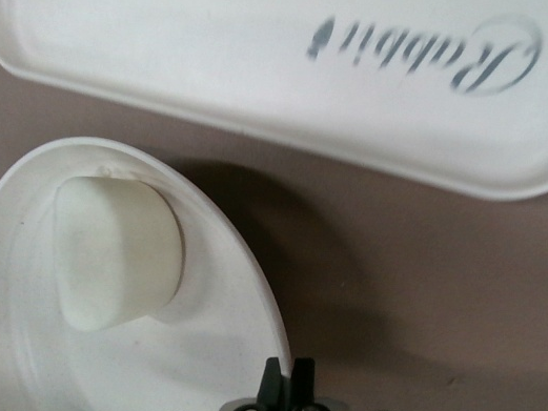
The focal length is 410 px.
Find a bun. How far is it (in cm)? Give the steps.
Position in the image: (115, 255)
Endpoints: (115, 178), (122, 323)
Size in pixels = sqrt((122 - 115)^2 + (323 - 178)^2) = 145 px
Real size ≈ 5.8 cm
Distance = focal length * real size / size in pixels = 410 * 5.8 / 145 = 16.4 cm
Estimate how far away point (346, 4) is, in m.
0.160
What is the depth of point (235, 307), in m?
0.168
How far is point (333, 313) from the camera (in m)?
0.189
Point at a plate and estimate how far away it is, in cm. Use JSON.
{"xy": [137, 398], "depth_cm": 20.8}
